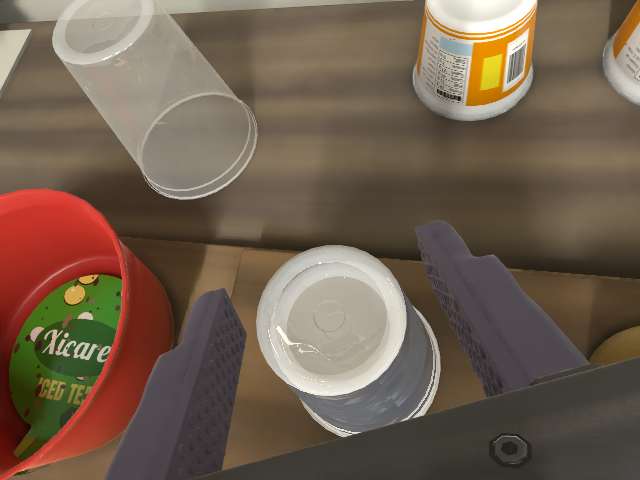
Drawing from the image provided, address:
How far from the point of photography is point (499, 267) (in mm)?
110

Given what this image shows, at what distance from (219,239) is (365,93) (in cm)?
14.5

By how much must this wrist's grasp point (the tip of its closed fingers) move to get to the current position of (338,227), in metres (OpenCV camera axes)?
(0.009, -0.022, 0.142)

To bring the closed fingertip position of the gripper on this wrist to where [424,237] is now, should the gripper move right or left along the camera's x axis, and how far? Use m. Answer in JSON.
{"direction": "right", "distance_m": 0.028}

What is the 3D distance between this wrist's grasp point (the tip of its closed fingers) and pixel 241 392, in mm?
113

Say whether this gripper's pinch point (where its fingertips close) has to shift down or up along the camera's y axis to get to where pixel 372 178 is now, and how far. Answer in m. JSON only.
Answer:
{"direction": "up", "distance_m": 0.054}

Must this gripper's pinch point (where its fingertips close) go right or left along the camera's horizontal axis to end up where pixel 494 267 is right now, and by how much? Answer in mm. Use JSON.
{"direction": "right", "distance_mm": 39}

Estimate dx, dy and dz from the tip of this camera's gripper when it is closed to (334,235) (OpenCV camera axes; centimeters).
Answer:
(0.7, -1.7, 14.0)

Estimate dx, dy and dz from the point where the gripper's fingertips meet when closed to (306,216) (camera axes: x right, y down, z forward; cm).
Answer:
(-1.1, -2.9, 15.0)

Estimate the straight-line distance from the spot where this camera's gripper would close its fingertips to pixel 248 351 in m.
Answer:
0.11

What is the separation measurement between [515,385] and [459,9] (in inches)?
9.40

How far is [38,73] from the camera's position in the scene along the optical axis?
414 mm

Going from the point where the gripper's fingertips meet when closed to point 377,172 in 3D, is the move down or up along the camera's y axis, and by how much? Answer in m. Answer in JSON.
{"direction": "up", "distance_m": 0.058}

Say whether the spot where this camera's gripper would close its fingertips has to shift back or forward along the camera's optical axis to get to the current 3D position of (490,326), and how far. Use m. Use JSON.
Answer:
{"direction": "back", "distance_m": 0.059}

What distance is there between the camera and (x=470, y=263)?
4.51 inches

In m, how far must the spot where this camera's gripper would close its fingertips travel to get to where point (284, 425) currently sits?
0.11

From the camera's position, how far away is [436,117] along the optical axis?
0.31 meters

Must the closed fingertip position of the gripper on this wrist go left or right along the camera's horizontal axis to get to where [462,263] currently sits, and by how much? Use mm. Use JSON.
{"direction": "right", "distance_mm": 33}

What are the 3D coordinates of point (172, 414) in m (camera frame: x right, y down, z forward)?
(-0.032, 0.038, 0.101)

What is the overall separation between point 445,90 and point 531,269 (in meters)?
0.12
